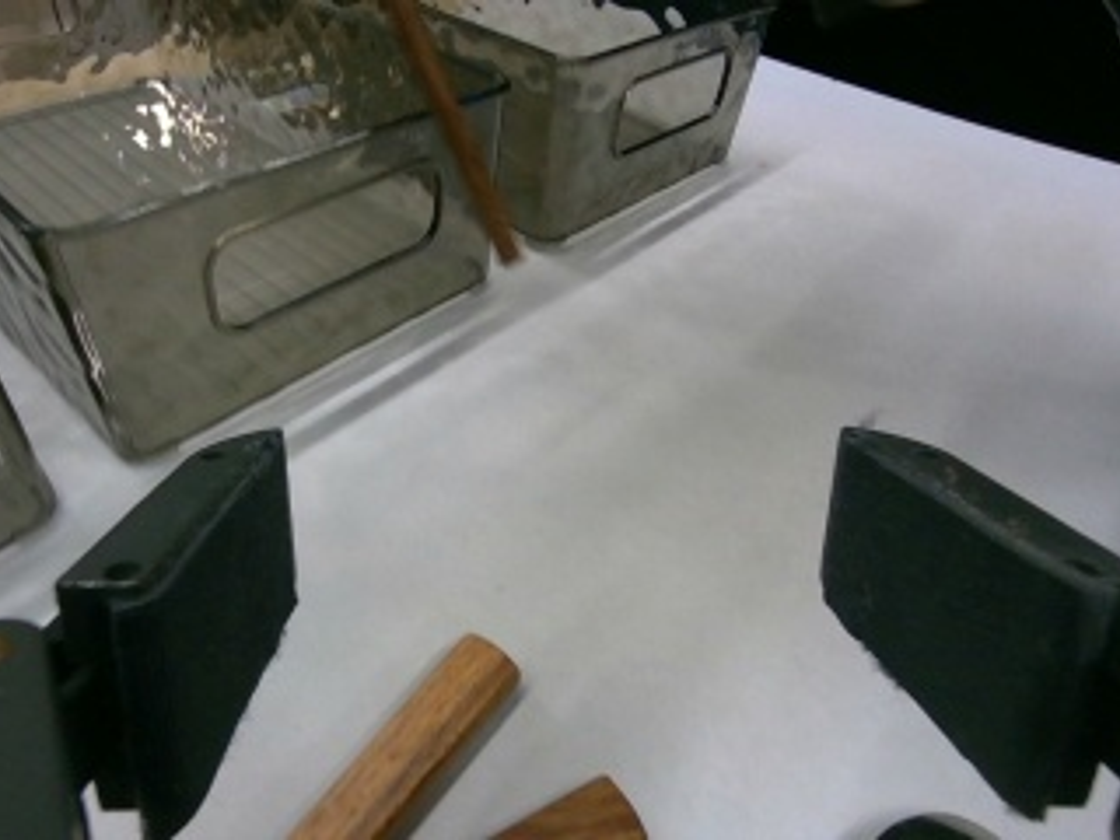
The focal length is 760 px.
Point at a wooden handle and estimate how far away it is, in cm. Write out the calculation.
Pixel: (400, 764)
Edge pixels: (383, 731), (439, 779)
Size in pixels = √((439 − 383)² + (779 − 731)²) = 74 px
True size ≈ 1.5 cm
Distance = focal length × true size ÷ size in pixels = 760 × 1.5 ÷ 74 = 15.4 cm
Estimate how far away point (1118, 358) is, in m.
0.293
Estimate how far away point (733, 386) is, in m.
0.263
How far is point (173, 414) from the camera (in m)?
0.215
